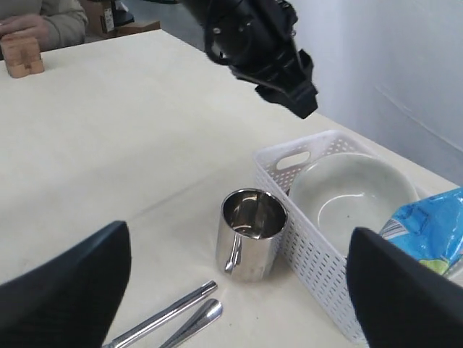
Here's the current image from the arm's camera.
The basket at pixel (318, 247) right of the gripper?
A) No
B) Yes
B)
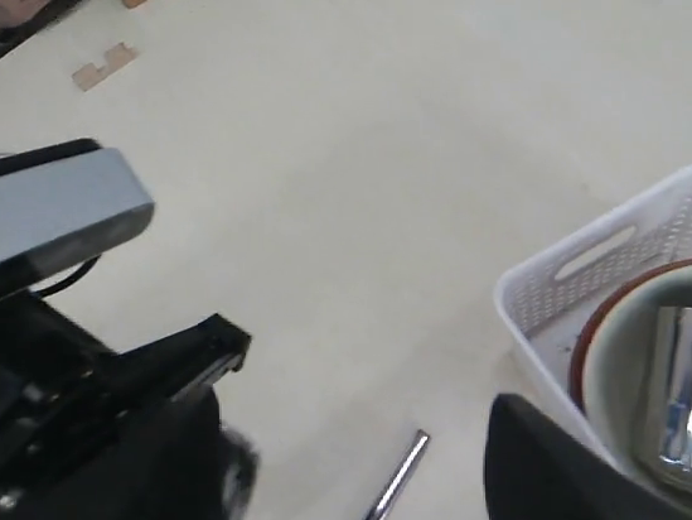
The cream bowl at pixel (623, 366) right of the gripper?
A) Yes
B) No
A)
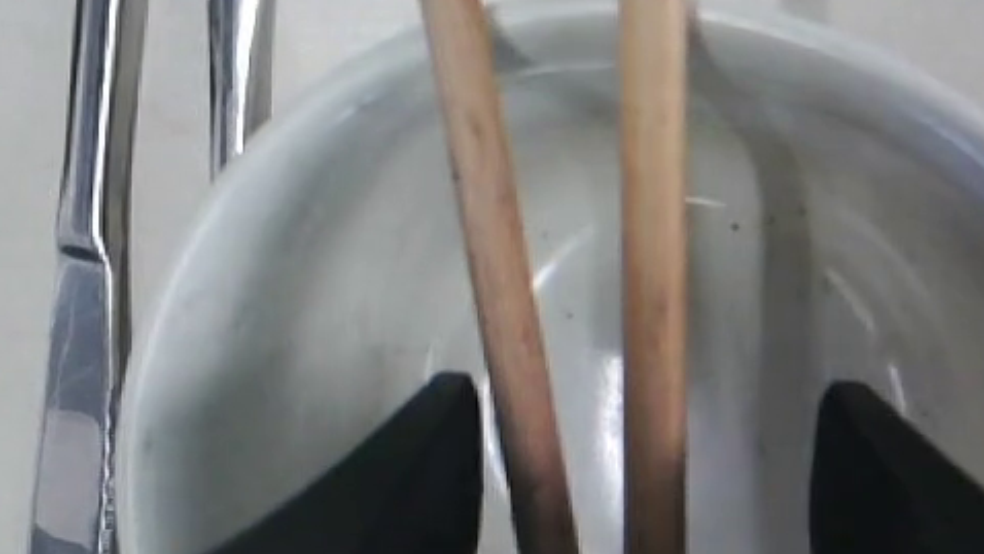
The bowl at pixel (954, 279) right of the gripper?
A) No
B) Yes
B)
